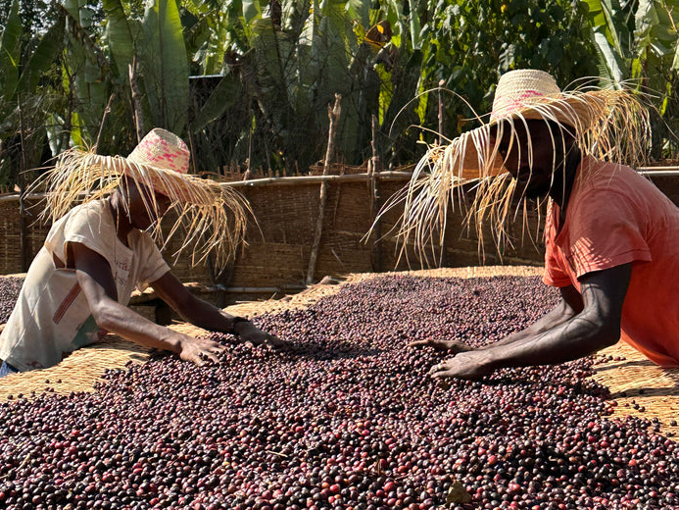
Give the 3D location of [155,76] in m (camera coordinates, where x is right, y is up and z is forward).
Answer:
(-2.36, 2.29, 9.53)

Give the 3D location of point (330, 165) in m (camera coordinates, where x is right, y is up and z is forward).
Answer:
(-0.08, 0.84, 6.94)

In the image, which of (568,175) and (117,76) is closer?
(568,175)

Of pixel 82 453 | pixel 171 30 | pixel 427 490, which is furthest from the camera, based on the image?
pixel 171 30

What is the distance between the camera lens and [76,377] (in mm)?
2814

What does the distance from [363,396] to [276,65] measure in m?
8.45

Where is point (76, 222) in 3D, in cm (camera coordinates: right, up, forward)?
(-106, 13, 299)

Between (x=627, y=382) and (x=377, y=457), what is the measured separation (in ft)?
3.22

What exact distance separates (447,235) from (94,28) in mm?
8799

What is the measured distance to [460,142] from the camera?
233 cm

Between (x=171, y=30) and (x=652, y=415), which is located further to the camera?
(x=171, y=30)

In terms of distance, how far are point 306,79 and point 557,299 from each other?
6.49m

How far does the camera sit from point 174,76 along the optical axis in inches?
370

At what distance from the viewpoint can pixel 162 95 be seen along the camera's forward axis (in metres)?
9.36

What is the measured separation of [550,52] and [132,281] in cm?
627

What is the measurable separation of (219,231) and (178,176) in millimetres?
4470

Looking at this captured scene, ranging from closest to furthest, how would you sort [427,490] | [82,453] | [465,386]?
[427,490] → [82,453] → [465,386]

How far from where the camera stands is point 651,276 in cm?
218

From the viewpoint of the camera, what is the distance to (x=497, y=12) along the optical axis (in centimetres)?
873

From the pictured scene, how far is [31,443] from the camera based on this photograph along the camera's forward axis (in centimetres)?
212

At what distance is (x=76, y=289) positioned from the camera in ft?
10.4

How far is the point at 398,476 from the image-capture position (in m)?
1.82

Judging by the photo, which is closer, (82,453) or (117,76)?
(82,453)
